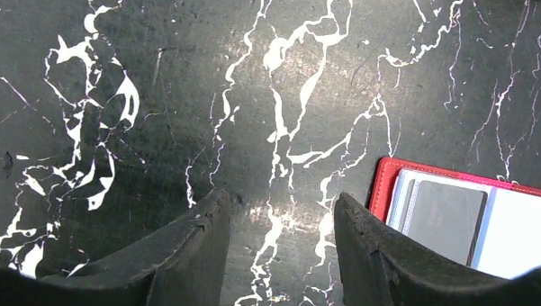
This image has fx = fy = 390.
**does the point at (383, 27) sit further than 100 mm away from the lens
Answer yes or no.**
Yes.

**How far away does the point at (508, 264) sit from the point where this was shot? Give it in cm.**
Approximately 26.2 cm.

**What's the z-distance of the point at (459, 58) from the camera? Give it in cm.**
Approximately 25.0 cm.

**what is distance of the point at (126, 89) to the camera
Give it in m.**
Approximately 0.222 m.

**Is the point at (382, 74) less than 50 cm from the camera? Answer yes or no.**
Yes.

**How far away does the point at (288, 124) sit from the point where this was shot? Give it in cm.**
Approximately 23.8 cm.

